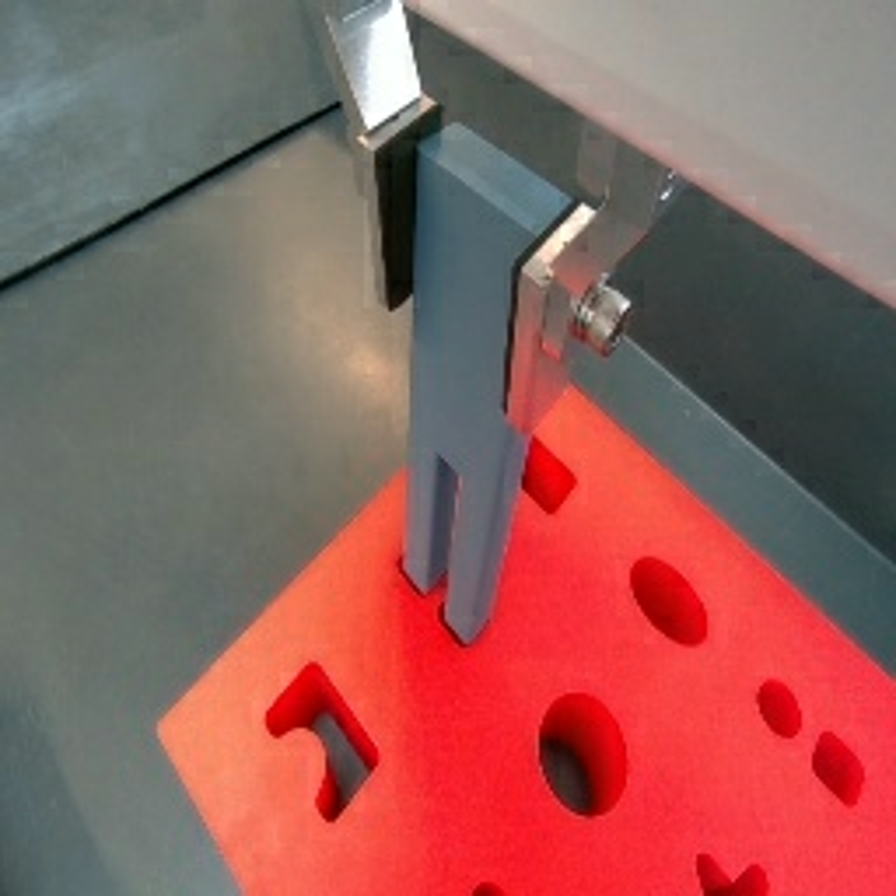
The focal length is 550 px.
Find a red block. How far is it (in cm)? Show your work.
Pixel: (726, 736)
Opposite edges: (232, 644), (852, 644)
Size in pixels = 852 - 232 = 620 px
Actual size: about 26.7 cm
Distance from the camera = focal length * actual size / size in pixels = 550 * 26.7 / 620 = 23.7 cm
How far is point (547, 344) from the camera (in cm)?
11.5
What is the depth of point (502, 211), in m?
0.119
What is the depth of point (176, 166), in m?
0.424
